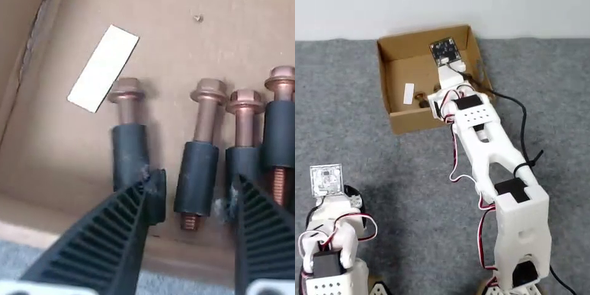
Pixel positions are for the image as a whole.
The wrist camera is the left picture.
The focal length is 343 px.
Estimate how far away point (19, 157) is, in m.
0.175
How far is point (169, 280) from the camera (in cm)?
16.7
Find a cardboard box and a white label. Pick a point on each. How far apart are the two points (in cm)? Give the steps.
Cardboard box: pixel (285, 11), depth ≈ 20.7 cm
White label: pixel (104, 68), depth ≈ 18.8 cm
Offset in the image plane ≈ 11.1 cm
Depth offset = 20.7 - 18.8 = 1.9 cm
Total distance = √(offset in the image plane² + depth offset²) = √(11.1² + 1.9²) = 11.3 cm
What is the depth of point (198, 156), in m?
0.165
